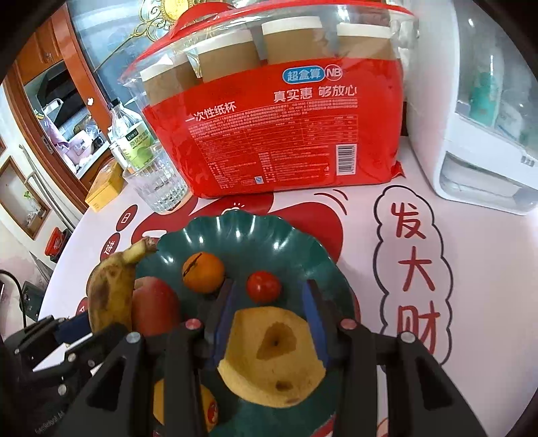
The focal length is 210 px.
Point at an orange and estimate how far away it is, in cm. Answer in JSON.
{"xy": [202, 272], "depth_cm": 16.7}
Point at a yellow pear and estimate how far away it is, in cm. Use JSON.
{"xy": [269, 364], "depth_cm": 9.2}
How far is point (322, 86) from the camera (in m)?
0.136
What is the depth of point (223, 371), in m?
0.096
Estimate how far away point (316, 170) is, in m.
0.215
